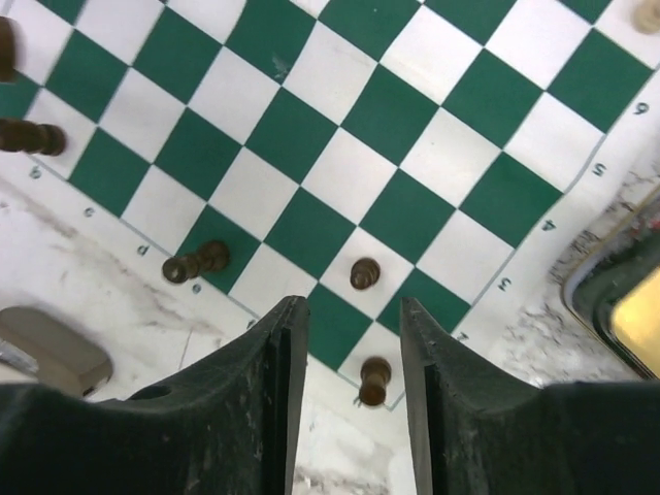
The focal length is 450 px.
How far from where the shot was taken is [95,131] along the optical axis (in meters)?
0.26

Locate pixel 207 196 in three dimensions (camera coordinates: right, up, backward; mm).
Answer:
(-66, 28, -249)

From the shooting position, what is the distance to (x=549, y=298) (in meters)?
0.23

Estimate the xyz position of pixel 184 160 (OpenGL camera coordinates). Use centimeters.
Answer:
(-7.8, 4.7, -24.8)

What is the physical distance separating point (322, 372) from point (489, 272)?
0.350 feet

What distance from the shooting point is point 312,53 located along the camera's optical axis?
0.23m

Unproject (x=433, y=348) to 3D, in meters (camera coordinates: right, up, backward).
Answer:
(0.022, -0.022, -0.095)

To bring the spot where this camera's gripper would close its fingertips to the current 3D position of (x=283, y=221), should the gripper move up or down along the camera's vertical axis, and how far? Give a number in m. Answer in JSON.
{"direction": "up", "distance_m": 0.034}

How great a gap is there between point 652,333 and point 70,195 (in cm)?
32.2

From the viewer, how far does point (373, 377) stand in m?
0.22

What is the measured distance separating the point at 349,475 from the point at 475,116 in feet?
0.69

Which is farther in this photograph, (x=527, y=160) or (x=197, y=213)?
(x=197, y=213)

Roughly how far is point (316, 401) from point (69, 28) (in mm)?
243

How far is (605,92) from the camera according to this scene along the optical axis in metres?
0.21

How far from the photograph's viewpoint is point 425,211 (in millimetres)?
229

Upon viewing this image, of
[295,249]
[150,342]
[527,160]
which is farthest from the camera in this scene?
[150,342]

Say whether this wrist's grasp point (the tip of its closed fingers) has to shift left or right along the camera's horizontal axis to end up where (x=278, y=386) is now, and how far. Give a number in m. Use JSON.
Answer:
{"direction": "left", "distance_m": 0.019}

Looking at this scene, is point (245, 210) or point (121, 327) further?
point (121, 327)

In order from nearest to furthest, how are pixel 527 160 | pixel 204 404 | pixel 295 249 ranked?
pixel 204 404 < pixel 527 160 < pixel 295 249

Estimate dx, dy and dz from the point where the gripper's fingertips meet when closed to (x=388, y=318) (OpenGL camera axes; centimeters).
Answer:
(2.4, -1.8, -9.1)

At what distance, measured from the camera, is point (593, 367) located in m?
0.23

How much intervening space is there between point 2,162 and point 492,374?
29.4 centimetres

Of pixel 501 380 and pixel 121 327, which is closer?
pixel 501 380

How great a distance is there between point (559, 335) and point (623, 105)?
0.12 meters

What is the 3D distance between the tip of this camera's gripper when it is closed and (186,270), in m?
0.10

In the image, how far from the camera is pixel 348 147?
0.23 m

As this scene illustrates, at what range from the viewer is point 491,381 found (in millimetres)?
75
